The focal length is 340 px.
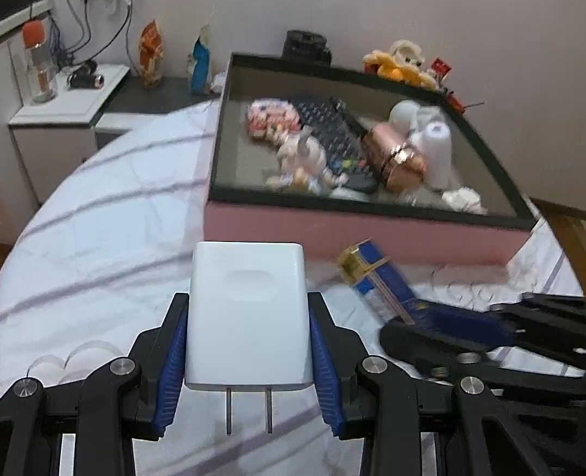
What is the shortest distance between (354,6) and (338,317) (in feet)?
3.552

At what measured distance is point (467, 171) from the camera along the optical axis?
341 mm

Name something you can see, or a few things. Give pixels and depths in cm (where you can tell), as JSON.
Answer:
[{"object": "white plug adapter", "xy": [247, 315], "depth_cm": 10.1}, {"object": "copper bottle", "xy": [393, 152], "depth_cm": 28.2}, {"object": "low white cabinet", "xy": [62, 129], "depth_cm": 73.2}, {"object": "doll", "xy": [301, 162]}, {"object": "remote", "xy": [328, 135], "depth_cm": 31.8}]

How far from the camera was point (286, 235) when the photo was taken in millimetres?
214

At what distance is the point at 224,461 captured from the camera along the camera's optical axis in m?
0.140

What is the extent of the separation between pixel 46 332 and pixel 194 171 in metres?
0.176

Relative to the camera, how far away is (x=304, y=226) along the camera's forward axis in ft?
0.689

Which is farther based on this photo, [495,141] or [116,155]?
[495,141]

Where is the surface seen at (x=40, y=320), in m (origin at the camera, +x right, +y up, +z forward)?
(-0.150, -0.054, 0.156)

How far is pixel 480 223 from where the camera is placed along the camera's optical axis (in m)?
0.226

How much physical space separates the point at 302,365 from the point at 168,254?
14.5cm

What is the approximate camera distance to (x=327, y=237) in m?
0.219

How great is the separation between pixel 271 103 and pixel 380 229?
0.184 meters

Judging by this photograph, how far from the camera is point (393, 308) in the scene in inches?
5.86

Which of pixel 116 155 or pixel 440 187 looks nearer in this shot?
pixel 116 155

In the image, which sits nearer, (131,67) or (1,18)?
(1,18)

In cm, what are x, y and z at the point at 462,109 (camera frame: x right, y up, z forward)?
(58.5, 41.3, 97.0)

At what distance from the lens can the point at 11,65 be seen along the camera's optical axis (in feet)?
2.002
